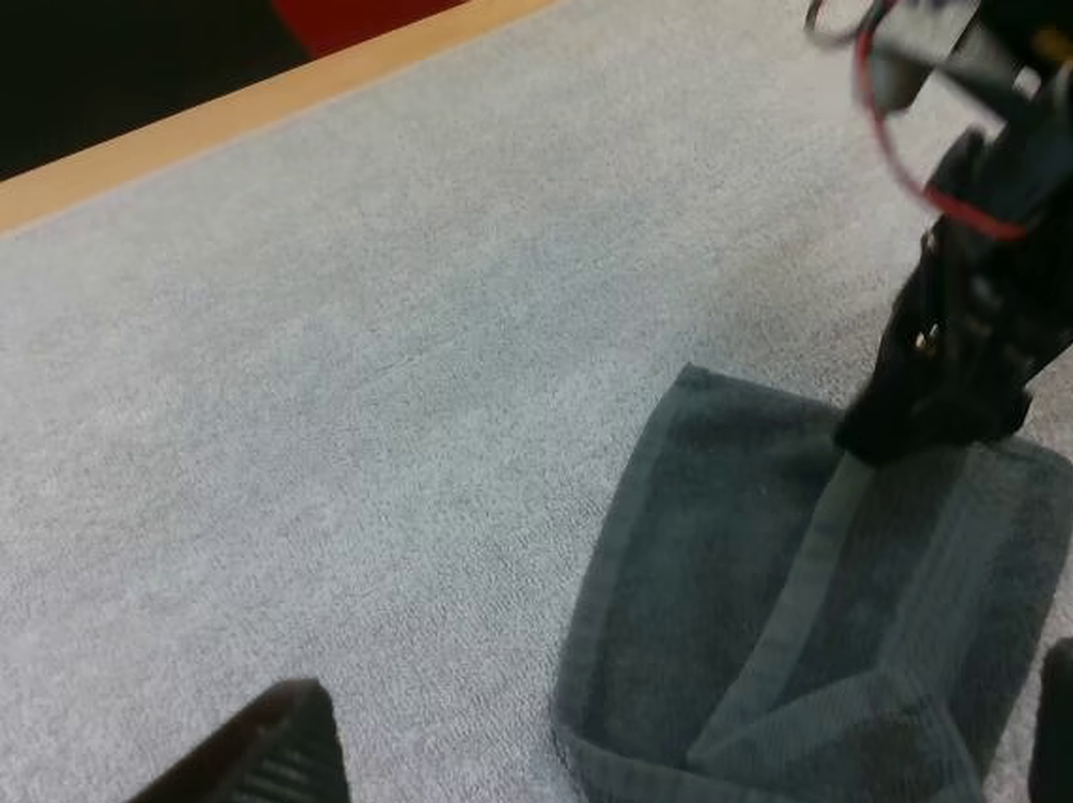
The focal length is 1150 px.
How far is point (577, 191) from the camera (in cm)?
58.0
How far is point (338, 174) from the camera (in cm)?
58.3
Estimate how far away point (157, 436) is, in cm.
48.2
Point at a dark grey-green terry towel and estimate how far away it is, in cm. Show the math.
Position in the image: (806, 626)
Edge pixels: (572, 621), (1017, 691)
Apparent size = √((1017 - 572)² + (691 - 621)²) = 450 px
Actual size ≈ 16.4 cm
Depth = focal length · actual size / apparent size = 1150 · 16.4 / 450 = 41.9 cm
